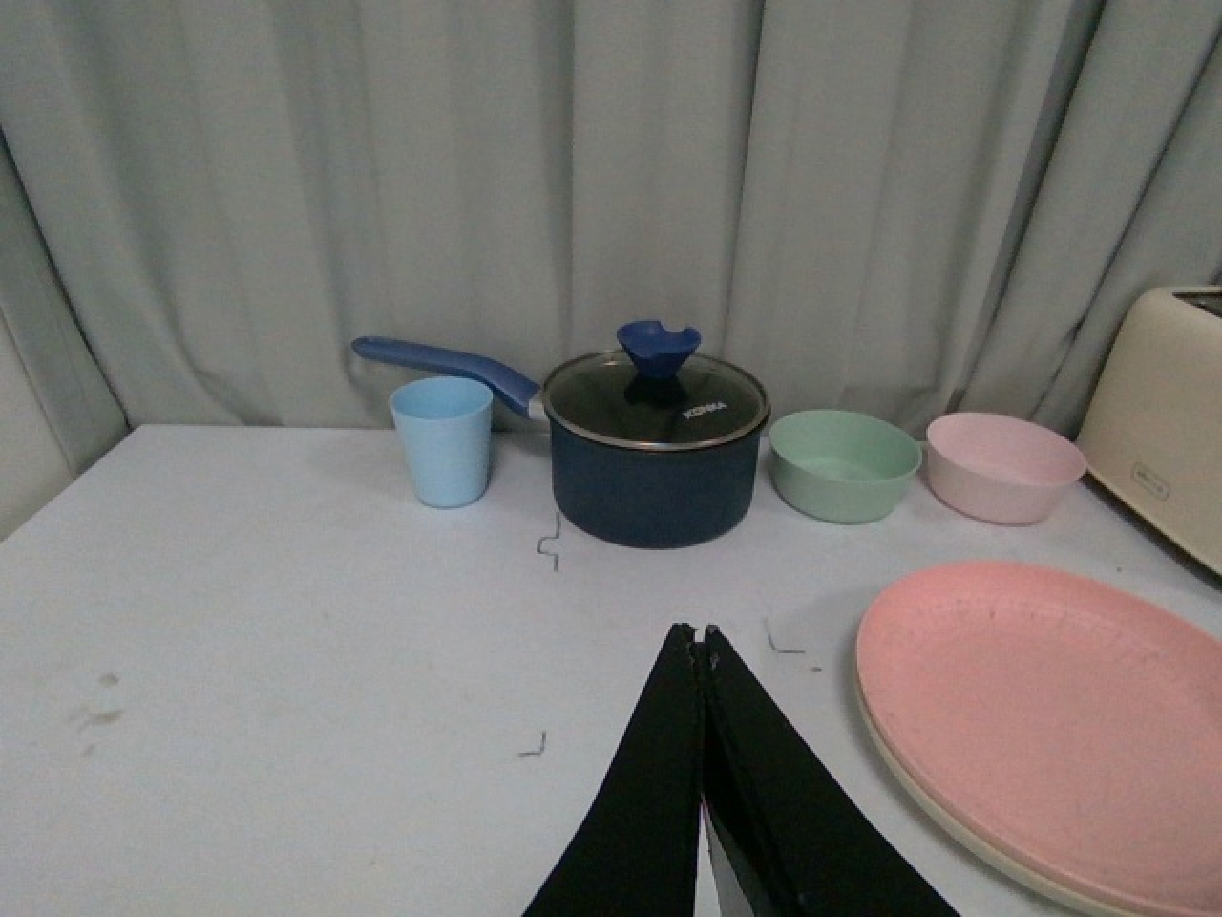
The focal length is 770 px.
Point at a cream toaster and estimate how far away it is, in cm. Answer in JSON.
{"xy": [1152, 428], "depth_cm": 57.7}
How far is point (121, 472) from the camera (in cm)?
64.4
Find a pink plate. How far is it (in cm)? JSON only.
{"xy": [1041, 705], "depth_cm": 41.5}
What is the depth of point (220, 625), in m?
0.483
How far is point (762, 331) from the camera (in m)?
0.623
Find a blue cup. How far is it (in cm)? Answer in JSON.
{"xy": [443, 411], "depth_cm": 60.3}
